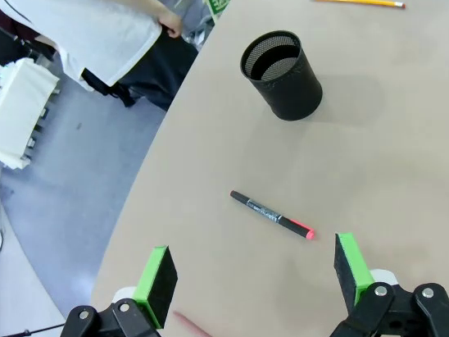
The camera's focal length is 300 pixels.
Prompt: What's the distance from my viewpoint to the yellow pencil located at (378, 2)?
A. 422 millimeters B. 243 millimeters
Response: A

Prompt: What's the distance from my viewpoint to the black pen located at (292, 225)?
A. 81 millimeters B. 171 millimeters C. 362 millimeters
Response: C

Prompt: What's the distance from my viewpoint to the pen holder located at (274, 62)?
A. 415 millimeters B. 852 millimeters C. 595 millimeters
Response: A

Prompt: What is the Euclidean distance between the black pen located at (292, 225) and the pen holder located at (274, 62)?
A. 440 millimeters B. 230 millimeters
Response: B

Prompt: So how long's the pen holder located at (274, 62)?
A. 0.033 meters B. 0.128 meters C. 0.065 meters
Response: B

